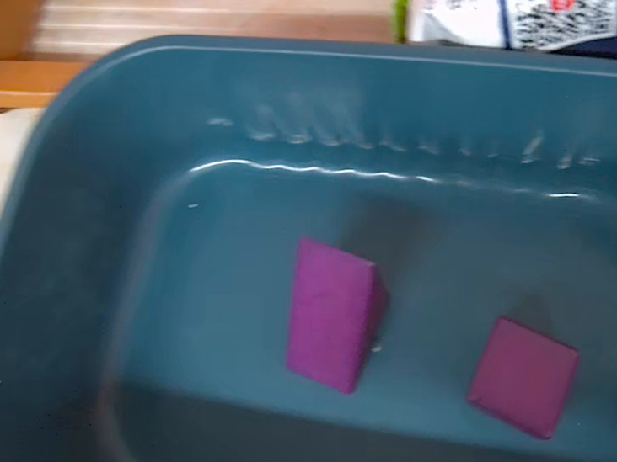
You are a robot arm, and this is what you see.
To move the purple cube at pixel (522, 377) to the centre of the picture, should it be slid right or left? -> left
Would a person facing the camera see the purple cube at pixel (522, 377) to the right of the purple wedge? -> no
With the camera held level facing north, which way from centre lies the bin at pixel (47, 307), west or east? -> west
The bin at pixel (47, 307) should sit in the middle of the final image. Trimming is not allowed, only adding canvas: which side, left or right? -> left
